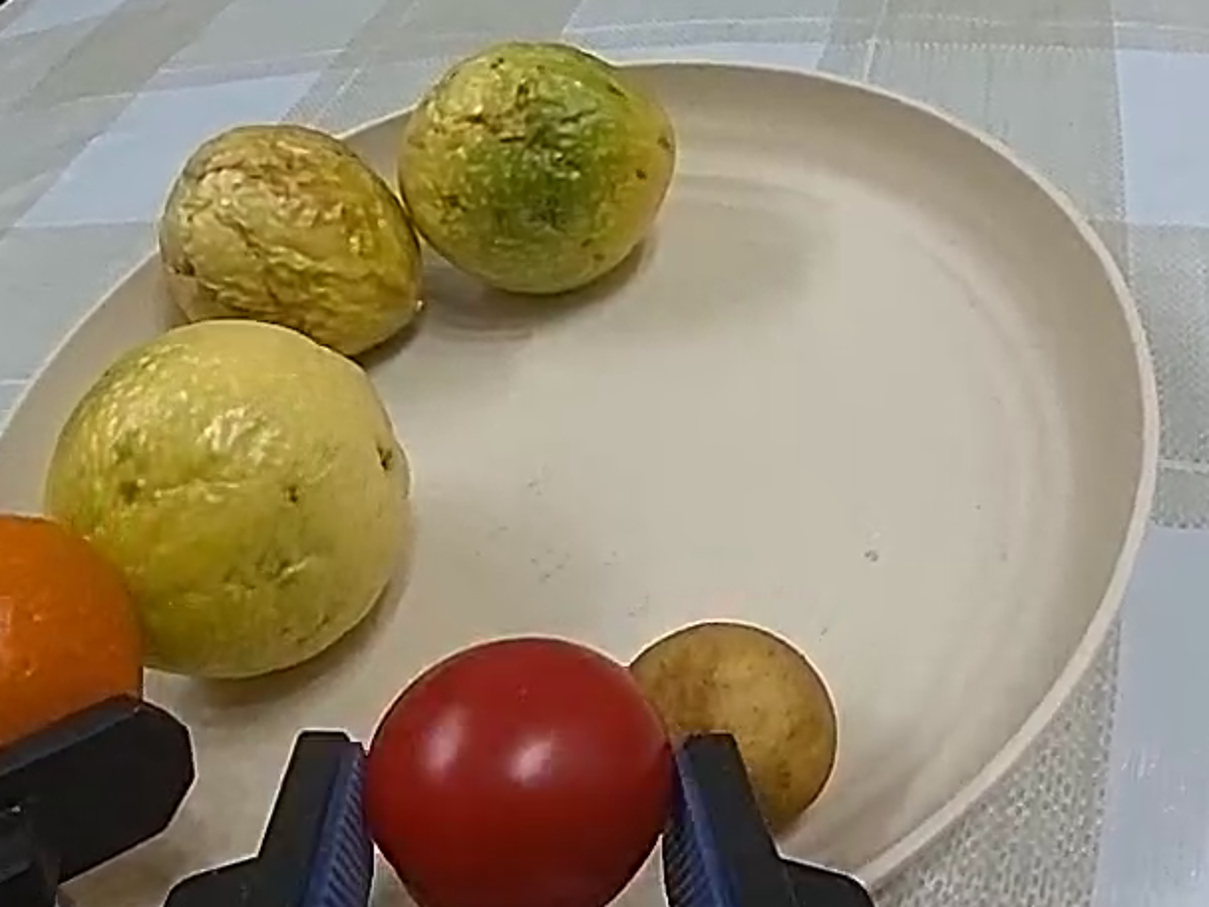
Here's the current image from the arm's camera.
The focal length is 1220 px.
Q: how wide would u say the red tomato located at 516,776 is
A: Around 29 millimeters, I'd say.
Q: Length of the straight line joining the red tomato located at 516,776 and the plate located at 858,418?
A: Just about 110 millimeters.
